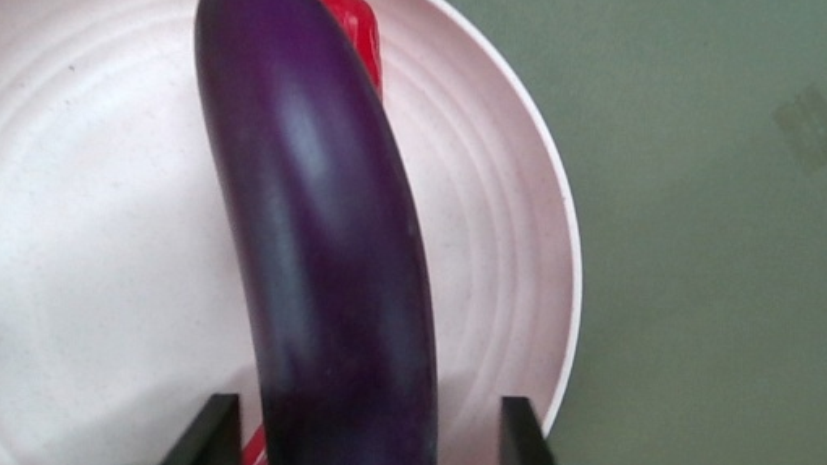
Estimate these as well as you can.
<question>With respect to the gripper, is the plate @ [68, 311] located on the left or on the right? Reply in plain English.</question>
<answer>Left!</answer>
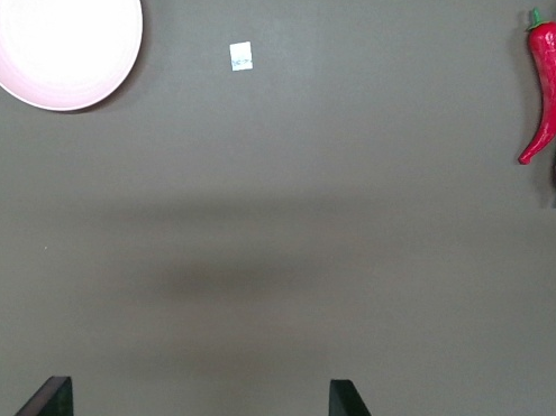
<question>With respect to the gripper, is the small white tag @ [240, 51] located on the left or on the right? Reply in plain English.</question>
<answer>Right!</answer>
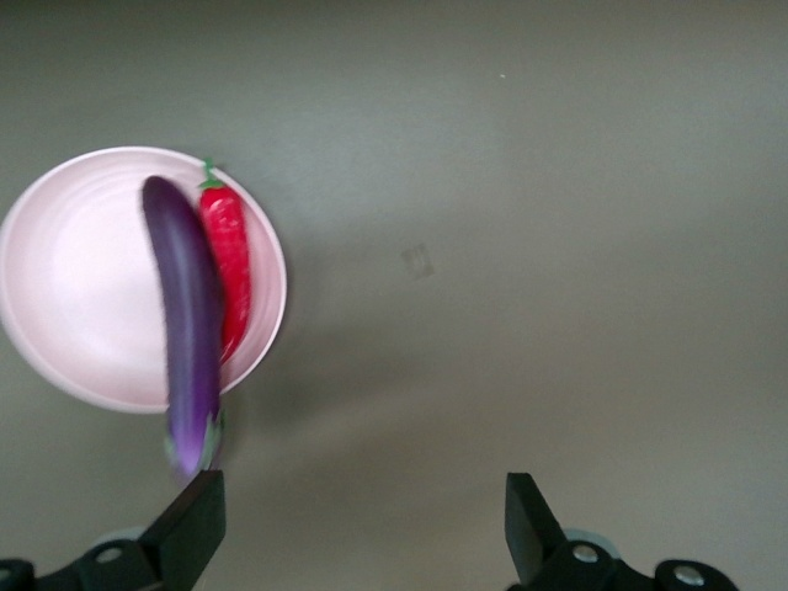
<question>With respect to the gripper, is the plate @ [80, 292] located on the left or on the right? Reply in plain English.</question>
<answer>Left!</answer>
